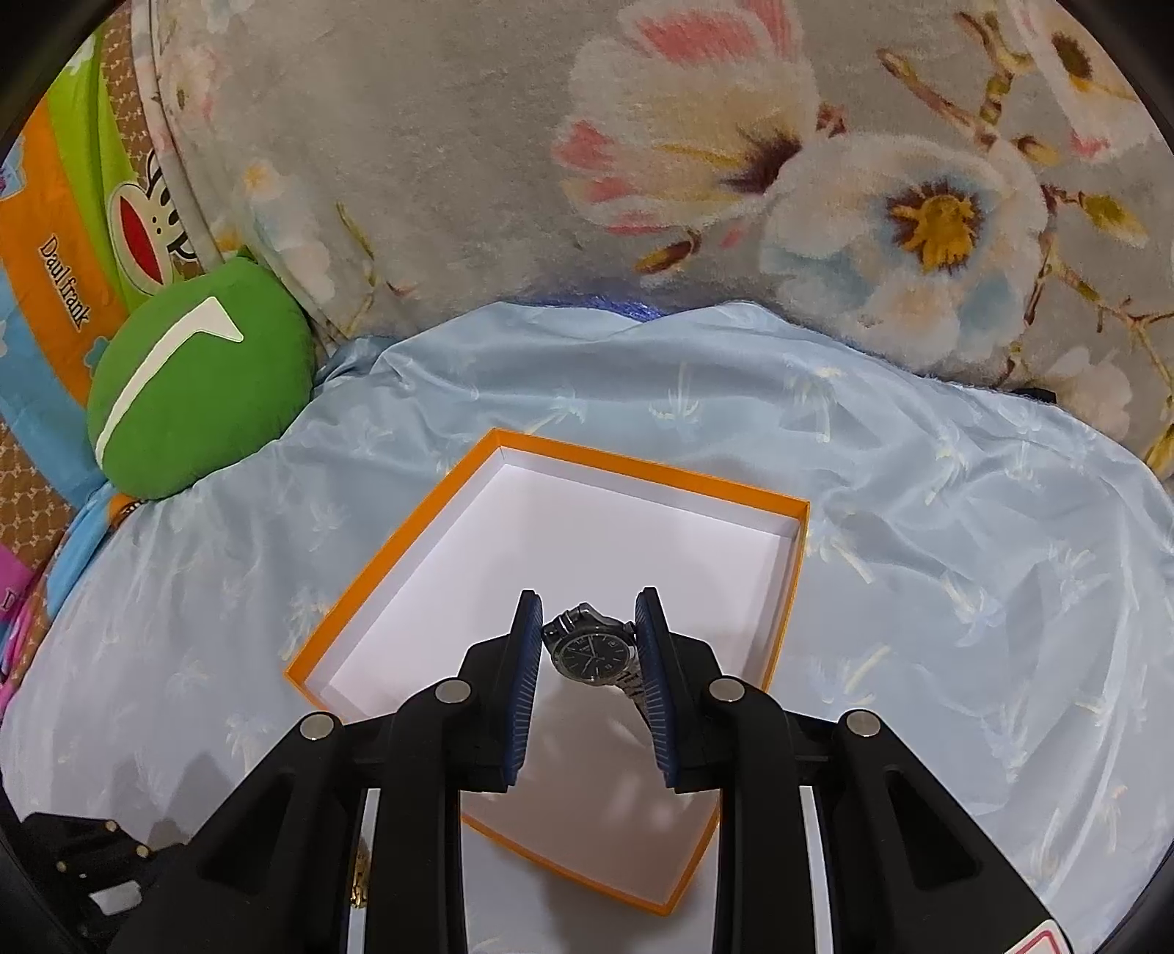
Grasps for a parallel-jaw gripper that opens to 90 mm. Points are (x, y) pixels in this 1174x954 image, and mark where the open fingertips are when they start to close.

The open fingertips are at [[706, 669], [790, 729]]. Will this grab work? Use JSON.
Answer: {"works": true}

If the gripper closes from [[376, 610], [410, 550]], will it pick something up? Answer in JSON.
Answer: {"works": false, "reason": "too_narrow"}

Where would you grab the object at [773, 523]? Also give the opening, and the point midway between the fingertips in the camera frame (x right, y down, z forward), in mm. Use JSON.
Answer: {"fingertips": [[750, 611], [809, 622]], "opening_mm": 31, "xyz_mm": [93, 61, 203]}

